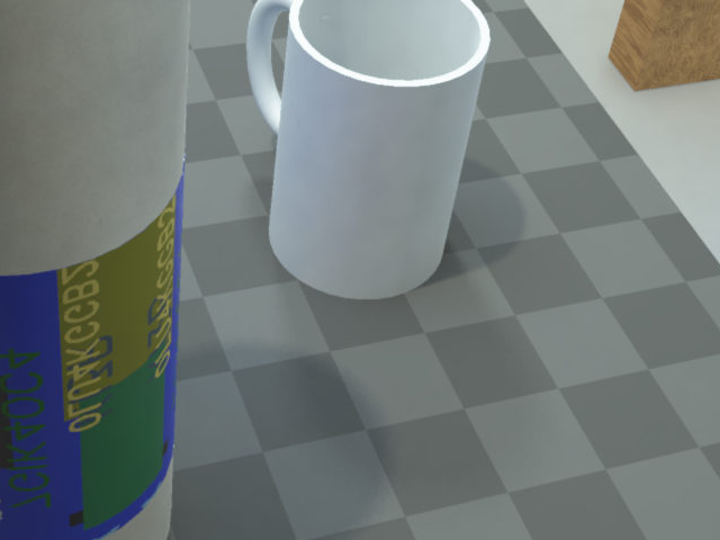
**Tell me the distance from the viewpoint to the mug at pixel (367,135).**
About 486 mm.

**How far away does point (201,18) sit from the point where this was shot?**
About 663 mm.

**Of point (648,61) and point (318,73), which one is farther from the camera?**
Point (648,61).

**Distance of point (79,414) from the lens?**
About 361 mm.

